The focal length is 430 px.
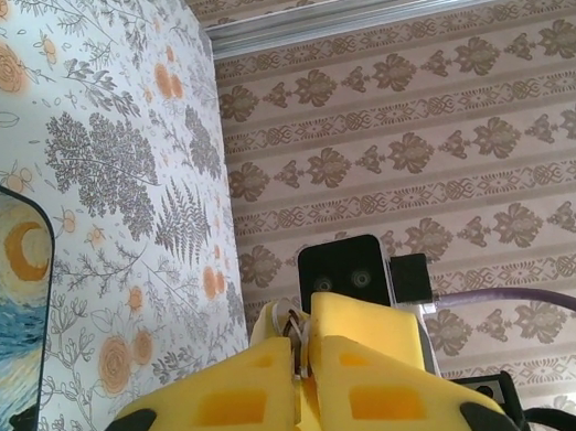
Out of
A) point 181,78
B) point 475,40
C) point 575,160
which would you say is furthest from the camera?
point 475,40

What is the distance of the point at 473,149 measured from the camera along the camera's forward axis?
66.8 cm

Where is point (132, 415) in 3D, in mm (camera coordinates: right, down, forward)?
(-23, 30, 66)

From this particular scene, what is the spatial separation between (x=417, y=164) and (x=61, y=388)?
1.886ft

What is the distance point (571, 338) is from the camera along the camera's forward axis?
2.011 ft

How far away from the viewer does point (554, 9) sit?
0.67m

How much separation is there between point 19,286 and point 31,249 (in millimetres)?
13

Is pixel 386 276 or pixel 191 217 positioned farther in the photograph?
pixel 191 217

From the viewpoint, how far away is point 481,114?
2.206 feet

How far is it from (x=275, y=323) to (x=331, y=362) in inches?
1.13

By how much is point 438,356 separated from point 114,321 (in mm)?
495

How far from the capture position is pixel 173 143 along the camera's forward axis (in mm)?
480

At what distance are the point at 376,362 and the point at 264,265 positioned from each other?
2.046 ft

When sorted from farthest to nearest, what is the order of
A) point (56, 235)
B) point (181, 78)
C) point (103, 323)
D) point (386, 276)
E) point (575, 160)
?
point (575, 160) → point (181, 78) → point (103, 323) → point (56, 235) → point (386, 276)

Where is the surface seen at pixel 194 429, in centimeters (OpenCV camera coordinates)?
(-1.4, 3.1, 6.3)

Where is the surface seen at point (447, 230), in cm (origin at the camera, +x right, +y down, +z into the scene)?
(24.7, 2.4, 65.9)

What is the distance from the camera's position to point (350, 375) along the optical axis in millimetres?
75

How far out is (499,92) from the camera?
67.2 cm

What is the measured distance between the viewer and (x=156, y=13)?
1.592ft

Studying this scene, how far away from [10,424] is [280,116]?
0.65 metres

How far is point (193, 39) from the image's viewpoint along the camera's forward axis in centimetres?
61.6

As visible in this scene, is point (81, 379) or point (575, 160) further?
point (575, 160)

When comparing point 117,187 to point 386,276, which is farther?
point 117,187
